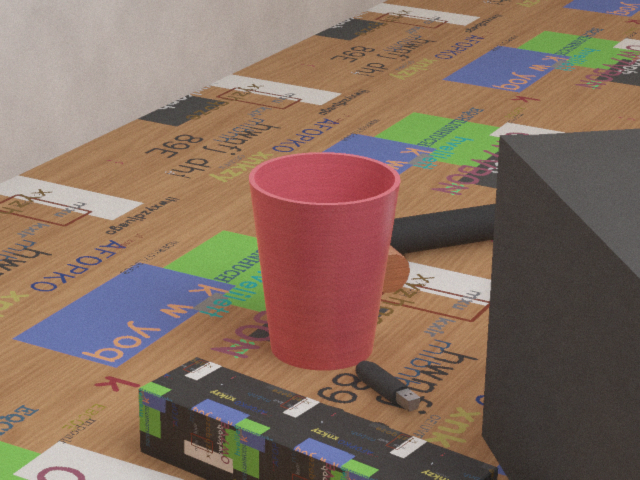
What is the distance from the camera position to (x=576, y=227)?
700mm

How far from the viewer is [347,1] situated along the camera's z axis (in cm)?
165.3

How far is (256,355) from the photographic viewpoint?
94.5 cm

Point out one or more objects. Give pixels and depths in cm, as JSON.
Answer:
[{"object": "plug", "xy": [387, 385], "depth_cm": 89.0}]

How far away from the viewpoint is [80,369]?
3.036 ft

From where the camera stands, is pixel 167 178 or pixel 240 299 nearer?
pixel 240 299

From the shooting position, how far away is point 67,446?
0.844m

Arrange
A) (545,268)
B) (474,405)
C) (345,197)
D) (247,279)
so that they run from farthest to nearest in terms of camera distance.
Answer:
(247,279)
(345,197)
(474,405)
(545,268)

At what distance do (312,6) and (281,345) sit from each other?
717mm

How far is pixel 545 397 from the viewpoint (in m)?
0.755

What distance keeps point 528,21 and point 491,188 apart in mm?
499

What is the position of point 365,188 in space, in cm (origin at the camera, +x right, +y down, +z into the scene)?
(2.7, -3.0, 94.8)

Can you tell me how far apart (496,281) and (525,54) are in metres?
0.766

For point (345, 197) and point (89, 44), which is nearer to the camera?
point (345, 197)

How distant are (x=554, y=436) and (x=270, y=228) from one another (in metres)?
0.226

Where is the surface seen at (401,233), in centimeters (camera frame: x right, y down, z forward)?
(5.4, -0.4, 107.1)

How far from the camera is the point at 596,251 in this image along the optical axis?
679 millimetres

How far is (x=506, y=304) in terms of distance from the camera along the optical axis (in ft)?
2.635
